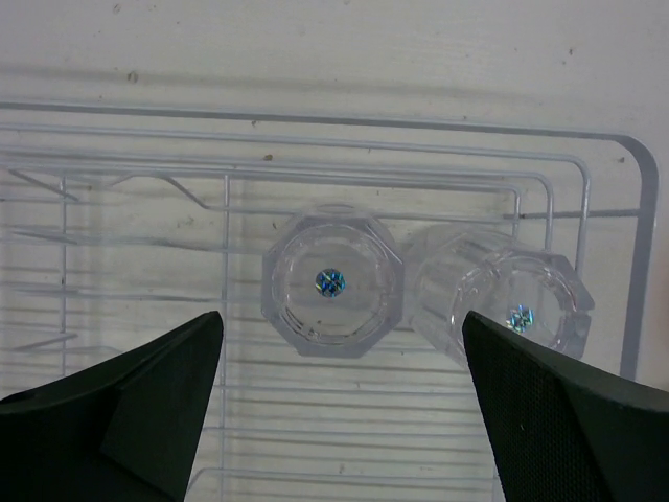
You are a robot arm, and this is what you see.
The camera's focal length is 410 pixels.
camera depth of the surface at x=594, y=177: 11.2 inches
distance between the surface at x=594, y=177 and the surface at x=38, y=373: 16.5 inches
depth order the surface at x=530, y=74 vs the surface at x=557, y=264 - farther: The surface at x=530, y=74
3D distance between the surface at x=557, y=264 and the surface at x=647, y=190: 6.5 inches
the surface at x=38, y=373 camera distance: 11.6 inches
